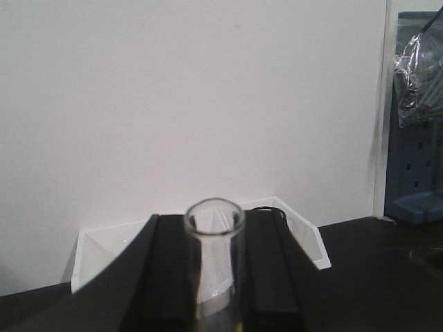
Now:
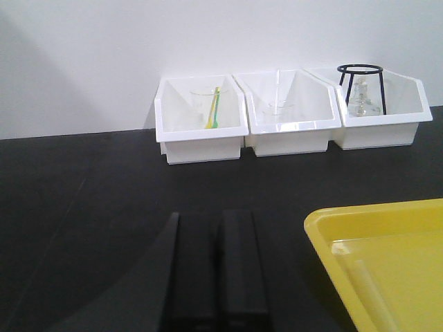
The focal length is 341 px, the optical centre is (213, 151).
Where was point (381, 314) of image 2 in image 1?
out of view
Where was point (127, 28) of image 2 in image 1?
[42, 188]
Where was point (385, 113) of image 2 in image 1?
hidden
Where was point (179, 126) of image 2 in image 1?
hidden
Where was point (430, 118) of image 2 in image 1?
[329, 265]
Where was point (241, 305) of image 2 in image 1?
on the gripper
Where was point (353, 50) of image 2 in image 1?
[260, 186]
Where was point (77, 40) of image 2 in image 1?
out of view
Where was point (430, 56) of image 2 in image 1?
[323, 184]
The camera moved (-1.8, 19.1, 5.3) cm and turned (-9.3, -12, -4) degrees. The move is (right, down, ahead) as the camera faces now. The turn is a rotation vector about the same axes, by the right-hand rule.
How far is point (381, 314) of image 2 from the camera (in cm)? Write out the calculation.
Match in image 1: out of view, so can't triangulate
Depth ≈ 30.0 cm
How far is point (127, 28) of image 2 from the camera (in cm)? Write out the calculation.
Match in image 1: (42, 188)
Lens distortion: small
Corrected for the turn = (42, 188) rotated by (9.3, 12, 4) degrees = (124, 123)
Parallax in y = 123 - 28 = 95 px
Pixels from centre = 123 - 151 = -28 px
Depth = (focal length * move down - pixels from centre * move ahead) / parallax = (341 * 19.1 - (-28) * 5.3) / 95 = (6513.1 - (-148.4)) / 95 = 6661.5 / 95 = 70.1 cm
